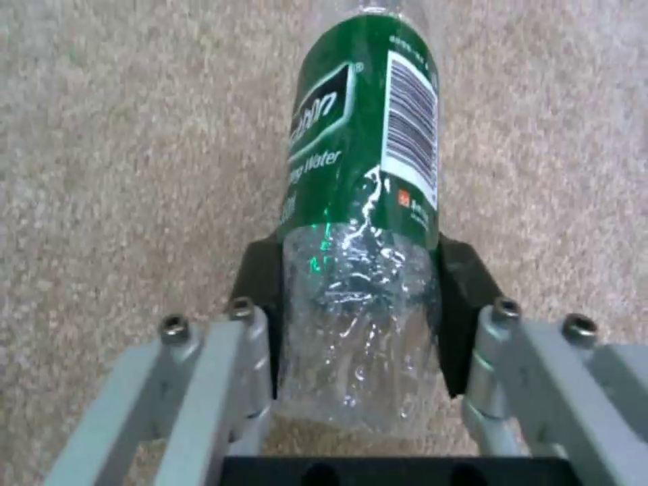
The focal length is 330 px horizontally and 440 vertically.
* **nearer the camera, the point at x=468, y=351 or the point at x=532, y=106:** the point at x=468, y=351
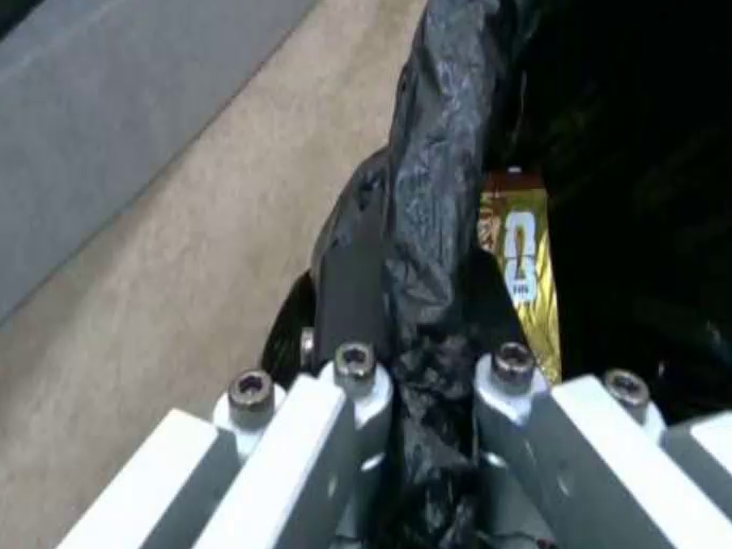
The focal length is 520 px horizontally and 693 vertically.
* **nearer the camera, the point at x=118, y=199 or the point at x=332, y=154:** the point at x=118, y=199
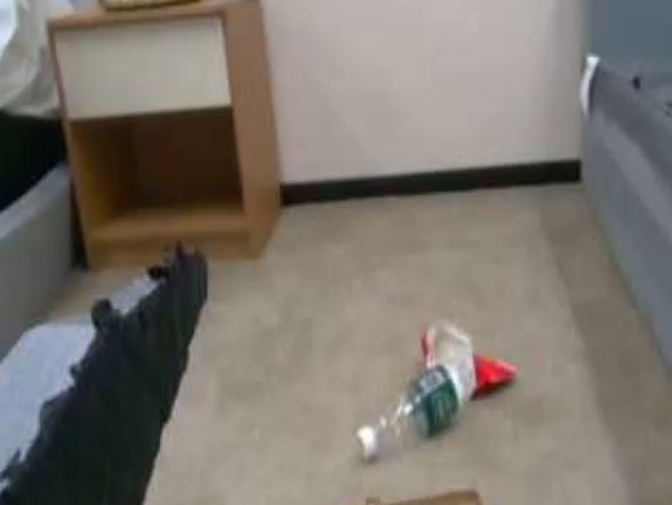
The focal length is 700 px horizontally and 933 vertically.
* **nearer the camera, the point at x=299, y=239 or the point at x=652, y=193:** the point at x=652, y=193
